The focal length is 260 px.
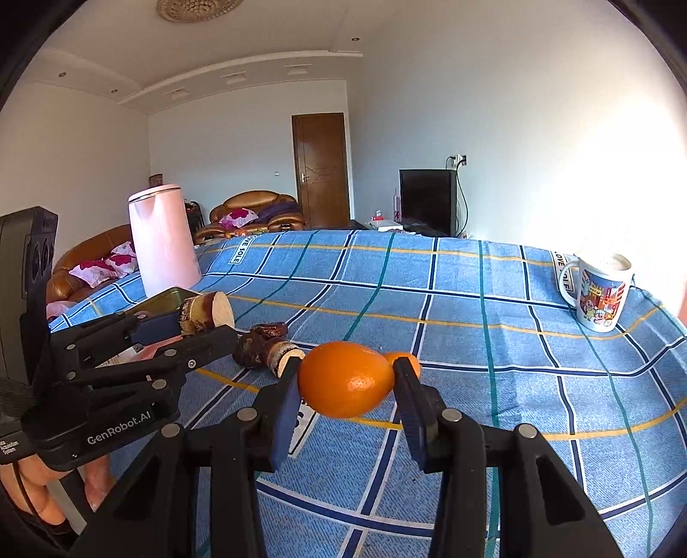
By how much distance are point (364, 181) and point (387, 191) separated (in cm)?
89.1

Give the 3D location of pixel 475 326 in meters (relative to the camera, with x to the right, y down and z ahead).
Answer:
(0.154, 0.037, 0.287)

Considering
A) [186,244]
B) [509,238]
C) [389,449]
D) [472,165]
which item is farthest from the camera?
[472,165]

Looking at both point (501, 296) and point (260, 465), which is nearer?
point (260, 465)

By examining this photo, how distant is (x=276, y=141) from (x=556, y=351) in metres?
4.507

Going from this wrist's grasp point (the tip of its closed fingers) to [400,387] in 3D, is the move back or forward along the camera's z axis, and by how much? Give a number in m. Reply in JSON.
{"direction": "back", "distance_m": 0.032}

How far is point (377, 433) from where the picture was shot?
0.175 m

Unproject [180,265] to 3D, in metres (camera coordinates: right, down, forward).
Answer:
(-0.328, -0.060, 0.443)

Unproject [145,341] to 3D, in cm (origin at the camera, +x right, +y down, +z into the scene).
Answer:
(-13.5, 3.0, 13.8)

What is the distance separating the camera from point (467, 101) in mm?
1196

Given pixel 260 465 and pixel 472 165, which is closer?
pixel 260 465

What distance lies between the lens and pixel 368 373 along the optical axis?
0.100 meters

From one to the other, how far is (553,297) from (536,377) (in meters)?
0.199

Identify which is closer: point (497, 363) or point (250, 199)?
point (497, 363)

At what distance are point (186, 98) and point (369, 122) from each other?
3.080 metres

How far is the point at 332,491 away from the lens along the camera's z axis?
13.3 cm

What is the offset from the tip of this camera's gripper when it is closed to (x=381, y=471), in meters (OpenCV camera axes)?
(0.022, 0.079, 0.017)

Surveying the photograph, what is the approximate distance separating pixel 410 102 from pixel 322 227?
288.3cm

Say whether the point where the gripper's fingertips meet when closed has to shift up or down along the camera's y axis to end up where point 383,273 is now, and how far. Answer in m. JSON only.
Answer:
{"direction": "up", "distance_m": 0.071}

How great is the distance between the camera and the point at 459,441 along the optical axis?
60mm

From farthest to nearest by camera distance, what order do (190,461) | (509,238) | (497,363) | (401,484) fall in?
(509,238), (497,363), (401,484), (190,461)

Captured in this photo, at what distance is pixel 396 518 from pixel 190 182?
4749mm

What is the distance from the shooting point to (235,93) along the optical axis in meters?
3.092

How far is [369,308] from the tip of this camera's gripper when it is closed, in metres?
0.220

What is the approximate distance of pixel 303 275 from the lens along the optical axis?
1.462 ft

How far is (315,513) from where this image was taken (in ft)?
0.389

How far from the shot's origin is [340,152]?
4025 mm
